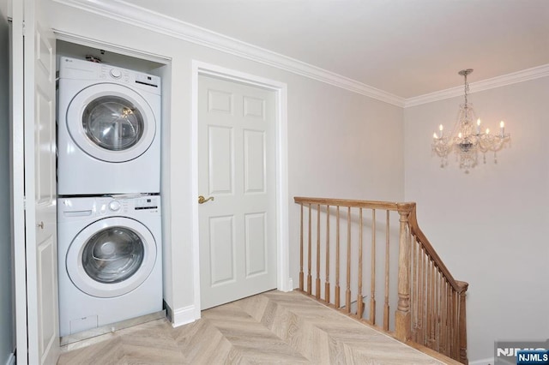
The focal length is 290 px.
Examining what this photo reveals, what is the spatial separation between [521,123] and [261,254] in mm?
3204

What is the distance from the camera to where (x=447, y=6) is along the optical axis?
1916 mm

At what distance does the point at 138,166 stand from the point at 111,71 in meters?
0.68

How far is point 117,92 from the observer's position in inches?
79.4

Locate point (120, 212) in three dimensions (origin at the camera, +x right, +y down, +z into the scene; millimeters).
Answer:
(-1080, 208, 2020)

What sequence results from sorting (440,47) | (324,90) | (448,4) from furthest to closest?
1. (324,90)
2. (440,47)
3. (448,4)

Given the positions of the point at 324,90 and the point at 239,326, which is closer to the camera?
the point at 239,326

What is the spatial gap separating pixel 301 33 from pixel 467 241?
3216 millimetres

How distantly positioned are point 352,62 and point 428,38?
27.4 inches

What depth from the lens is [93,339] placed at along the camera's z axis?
1.89 metres

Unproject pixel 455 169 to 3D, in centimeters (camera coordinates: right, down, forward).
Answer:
(234, -17, 372)

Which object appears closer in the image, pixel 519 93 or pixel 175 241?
pixel 175 241

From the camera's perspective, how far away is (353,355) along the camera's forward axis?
5.72ft

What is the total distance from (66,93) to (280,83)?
1.68m

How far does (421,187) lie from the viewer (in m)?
4.07

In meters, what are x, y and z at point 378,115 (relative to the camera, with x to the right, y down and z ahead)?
(1.38, -0.89, 3.82)

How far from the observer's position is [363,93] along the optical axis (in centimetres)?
358

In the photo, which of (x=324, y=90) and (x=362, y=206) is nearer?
(x=362, y=206)

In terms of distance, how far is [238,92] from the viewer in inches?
101

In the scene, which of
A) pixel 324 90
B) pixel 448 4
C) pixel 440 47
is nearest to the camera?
pixel 448 4

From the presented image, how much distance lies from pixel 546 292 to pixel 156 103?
13.9ft

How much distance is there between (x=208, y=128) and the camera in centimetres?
240

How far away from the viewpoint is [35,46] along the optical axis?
1.26 m
